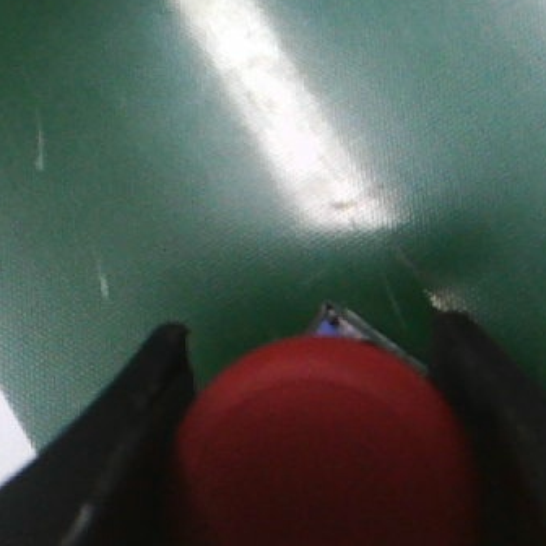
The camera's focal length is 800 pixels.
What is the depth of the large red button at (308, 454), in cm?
9.0
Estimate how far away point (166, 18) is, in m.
0.178
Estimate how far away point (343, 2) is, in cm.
17.5
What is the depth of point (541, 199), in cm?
16.6
